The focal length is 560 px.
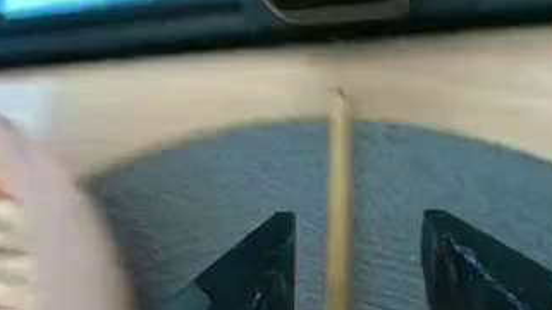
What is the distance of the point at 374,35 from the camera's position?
0.190m

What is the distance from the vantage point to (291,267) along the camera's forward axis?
0.092 metres

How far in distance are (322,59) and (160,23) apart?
0.221ft

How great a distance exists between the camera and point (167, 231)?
192mm

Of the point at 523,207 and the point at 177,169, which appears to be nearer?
the point at 523,207

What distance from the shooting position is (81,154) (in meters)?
0.224

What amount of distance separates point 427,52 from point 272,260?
0.399 ft

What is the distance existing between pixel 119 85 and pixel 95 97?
12 mm

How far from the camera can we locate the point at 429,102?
6.93 inches

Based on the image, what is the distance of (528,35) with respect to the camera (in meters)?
0.170

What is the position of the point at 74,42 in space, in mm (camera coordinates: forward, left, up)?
(236, 84, 48)

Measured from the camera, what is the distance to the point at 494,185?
156mm

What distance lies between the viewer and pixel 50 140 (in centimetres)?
23.3

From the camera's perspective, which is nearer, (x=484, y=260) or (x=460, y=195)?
(x=484, y=260)

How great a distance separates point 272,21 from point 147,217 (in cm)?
8.2

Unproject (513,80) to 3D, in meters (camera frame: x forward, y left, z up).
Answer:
(0.168, -0.074, 0.023)

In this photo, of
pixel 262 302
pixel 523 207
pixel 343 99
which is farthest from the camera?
pixel 343 99

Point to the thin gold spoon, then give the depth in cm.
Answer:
[339,233], 16.8 cm
